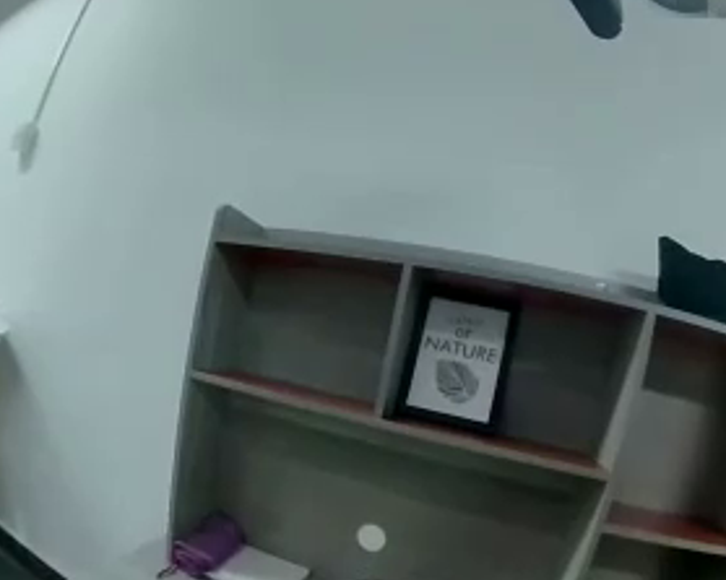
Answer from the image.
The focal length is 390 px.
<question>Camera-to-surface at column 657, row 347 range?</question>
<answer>Maybe 50.6 centimeters.</answer>
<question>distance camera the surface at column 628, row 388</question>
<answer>It's 41.6 centimeters away.</answer>
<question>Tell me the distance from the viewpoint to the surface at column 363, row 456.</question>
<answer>The surface at column 363, row 456 sits about 59.3 centimeters away.</answer>
